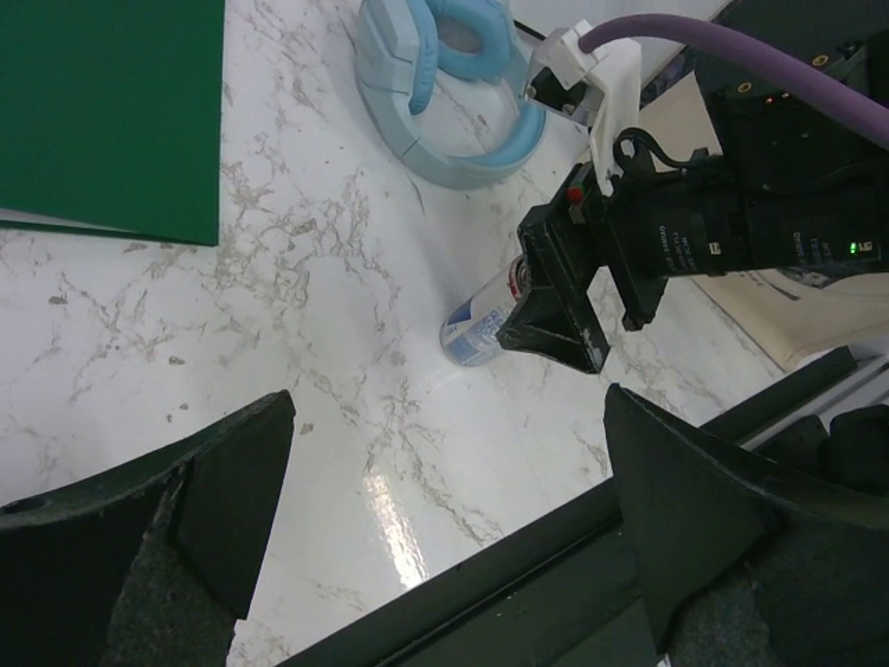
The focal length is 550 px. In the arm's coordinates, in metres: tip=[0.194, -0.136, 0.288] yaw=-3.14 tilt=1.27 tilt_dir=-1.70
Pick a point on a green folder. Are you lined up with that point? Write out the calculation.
Green folder: at (113, 82)
Going straight down, the gripper lands at: (299, 491)
Gap right in the image ≈ -0.170 m
Gap up in the image ≈ 0.288 m
Image right, in the arm's axes = (cos(yaw), sin(yaw)) = (cos(-3.14), sin(-3.14)) = (-1.000, -0.002)
Image up, in the arm's axes = (-sin(yaw), cos(yaw)) = (0.002, -1.000)
Move = gap right × image right + gap up × image up = -0.170 × (-1.000, -0.002) + 0.288 × (0.002, -1.000) = (0.171, -0.288) m
New position = tip + move = (0.194, -0.136) + (0.171, -0.288) = (0.365, -0.424) m
Distance to move = √(0.171² + (-0.288)²) = 0.335 m
Lined up (within 0.02 m)? 0.335 ≥ 0.02, so no
